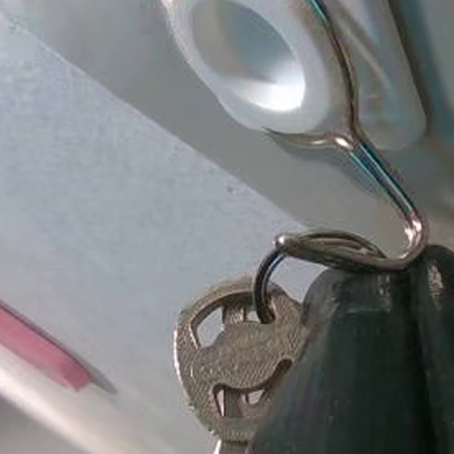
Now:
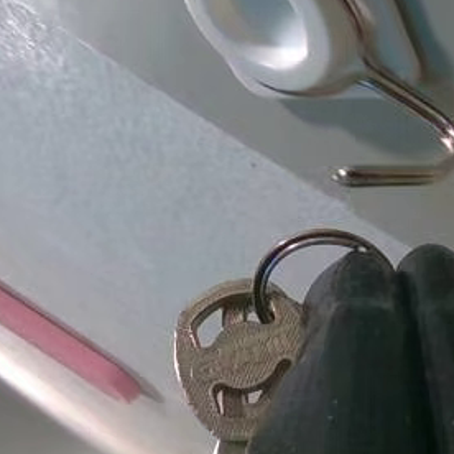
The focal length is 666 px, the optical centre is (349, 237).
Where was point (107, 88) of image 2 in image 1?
[73, 93]
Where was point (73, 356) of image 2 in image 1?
[21, 342]
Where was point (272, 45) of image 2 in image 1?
[265, 86]
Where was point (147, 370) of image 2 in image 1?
[100, 362]
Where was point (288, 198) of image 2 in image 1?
[265, 225]
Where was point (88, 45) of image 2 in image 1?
[54, 48]
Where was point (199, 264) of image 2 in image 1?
[163, 272]
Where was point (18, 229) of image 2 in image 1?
out of view
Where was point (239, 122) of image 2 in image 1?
[217, 146]
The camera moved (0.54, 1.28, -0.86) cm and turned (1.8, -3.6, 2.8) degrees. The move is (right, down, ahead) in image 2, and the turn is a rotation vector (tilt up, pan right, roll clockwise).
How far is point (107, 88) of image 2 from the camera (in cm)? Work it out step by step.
Same point in image 1: (73, 93)
Lens distortion: small
Corrected for the turn = (73, 93) rotated by (-1.8, 3.6, -2.8) degrees = (116, 130)
Shift in y = 130 − 88 = 42 px
Pixels from centre = 130 − 237 = -107 px
Depth = (focal length × move down − pixels from centre × move ahead) / shift = (666 × 1.28 − (-107) × (-0.86)) / 42 = (852.48 − 92.02) / 42 = 760.46 / 42 = 18.1 cm
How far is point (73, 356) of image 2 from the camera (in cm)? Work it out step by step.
Same point in image 1: (21, 342)
Lens distortion: small
Corrected for the turn = (21, 342) rotated by (-1.8, 3.6, -2.8) degrees = (76, 375)
Shift in y = 375 − 356 = 19 px
Pixels from centre = 375 − 237 = 138 px
Depth = (focal length × move down − pixels from centre × move ahead) / shift = (666 × 1.28 − 138 × (-0.86)) / 19 = (852.48 − (-118.68)) / 19 = 971.16 / 19 = 51.1 cm
